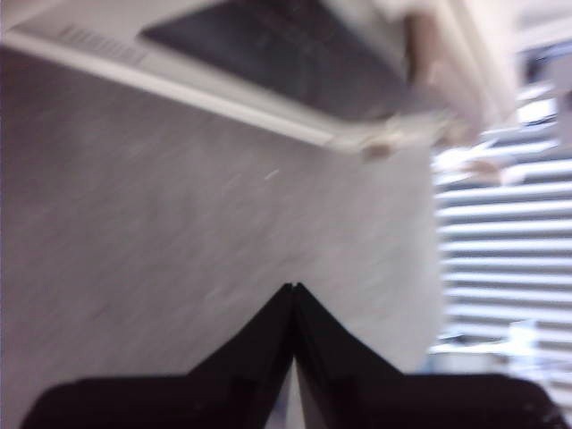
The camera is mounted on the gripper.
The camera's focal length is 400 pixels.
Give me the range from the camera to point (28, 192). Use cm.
20.9 centimeters
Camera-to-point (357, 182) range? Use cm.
57.0 centimeters
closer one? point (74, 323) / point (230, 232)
Point (74, 323)
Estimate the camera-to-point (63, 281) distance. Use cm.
22.2 centimeters
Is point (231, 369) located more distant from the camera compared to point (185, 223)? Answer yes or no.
No
